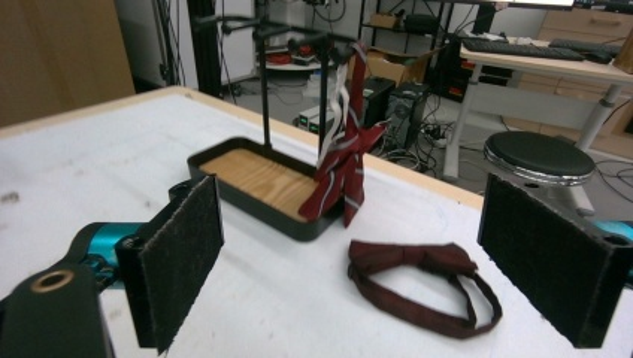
1. Point to a wooden-bottomed tray, then give the depth in mm. (Use unknown if it's out of view.)
(250, 179), 413 millimetres
2. Distance, the surface at (372, 24) to the surface at (548, 252)?
3225 millimetres
